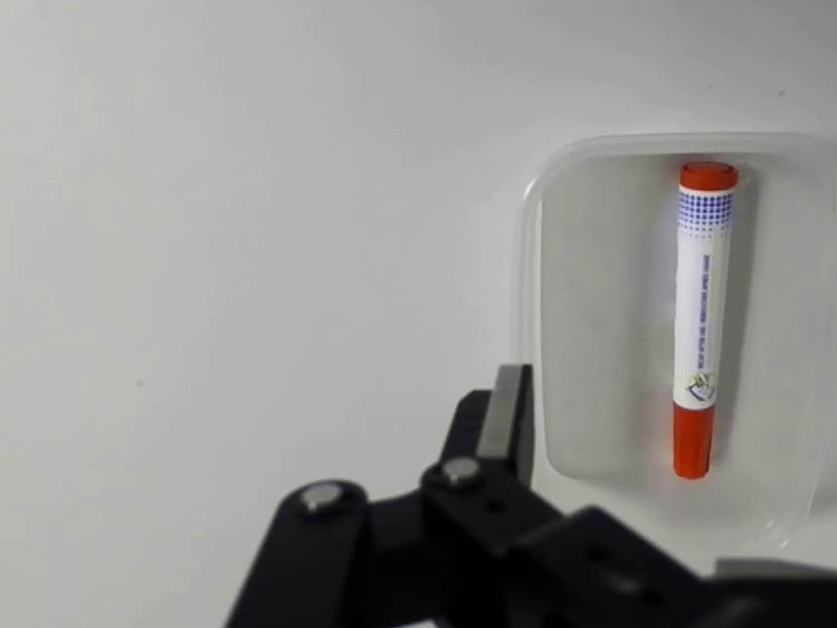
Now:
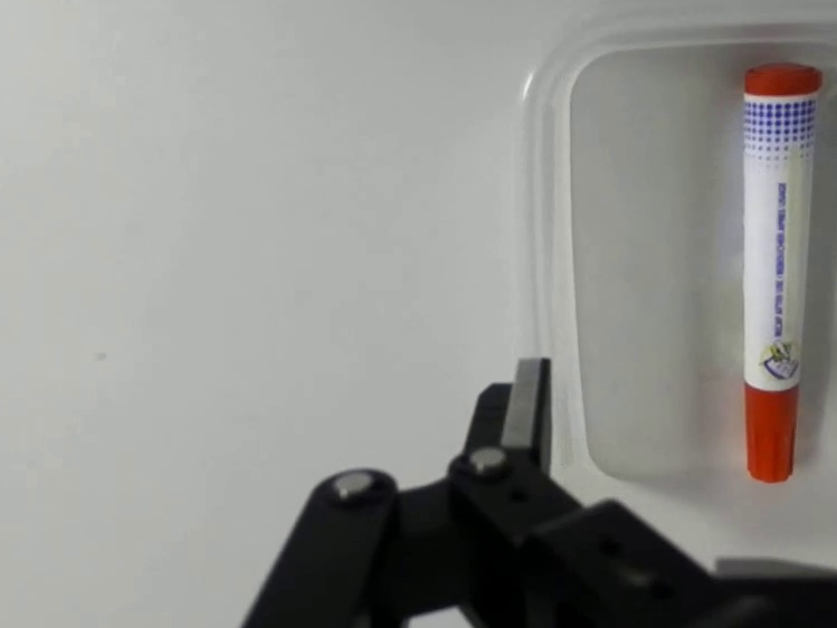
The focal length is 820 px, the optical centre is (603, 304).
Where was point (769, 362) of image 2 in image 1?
[692, 387]
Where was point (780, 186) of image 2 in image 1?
[705, 257]
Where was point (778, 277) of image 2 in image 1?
[701, 324]
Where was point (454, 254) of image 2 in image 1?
[447, 303]
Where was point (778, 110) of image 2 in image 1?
[705, 201]
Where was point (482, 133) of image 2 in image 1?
[474, 212]
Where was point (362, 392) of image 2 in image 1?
[367, 411]
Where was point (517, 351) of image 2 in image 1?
[495, 378]
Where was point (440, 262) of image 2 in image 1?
[436, 309]
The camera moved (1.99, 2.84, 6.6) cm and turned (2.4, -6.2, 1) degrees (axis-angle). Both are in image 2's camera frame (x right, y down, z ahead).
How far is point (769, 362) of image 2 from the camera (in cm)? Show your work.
Match in image 1: (692, 387)
Lens distortion: small
Without the rotation = (692, 387) rotated by (-2.4, 6.2, -1) degrees = (786, 421)
Disparity in y = 421 - 362 = 59 px
Pixels from centre = 421 - 304 = 117 px
Depth = (focal length * move down - pixels from centre * move ahead) / disparity = (820 * 2.84 - 117 * 6.6) / 59 = (2328.8 - 772.2) / 59 = 1556.6 / 59 = 26.4 cm
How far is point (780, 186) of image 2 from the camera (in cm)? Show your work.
Match in image 1: (705, 257)
Lens distortion: small
Without the rotation = (705, 257) rotated by (-2.4, 6.2, -1) degrees = (796, 288)
Disparity in y = 288 - 186 = 102 px
Pixels from centre = 288 - 304 = -16 px
Depth = (focal length * move down - pixels from centre * move ahead) / disparity = (820 * 2.84 - (-16) * 6.6) / 102 = (2328.8 - (-105.6)) / 102 = 2434.4 / 102 = 23.9 cm
